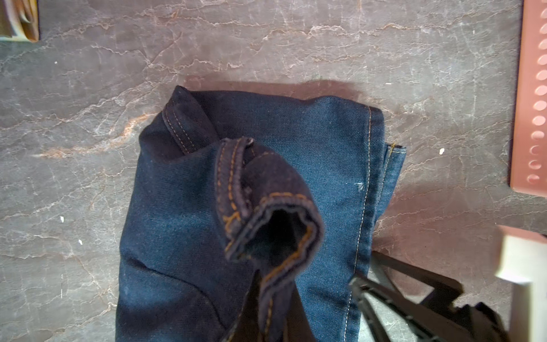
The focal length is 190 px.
* **camera proximity the spot at pixel 295,315 vs the spot at pixel 100,313:** The spot at pixel 295,315
* **estimated 3D distance, the spot at pixel 288,272 to the spot at pixel 287,76:** 7.5in
* **the spot at pixel 96,184 depth:** 8.0in
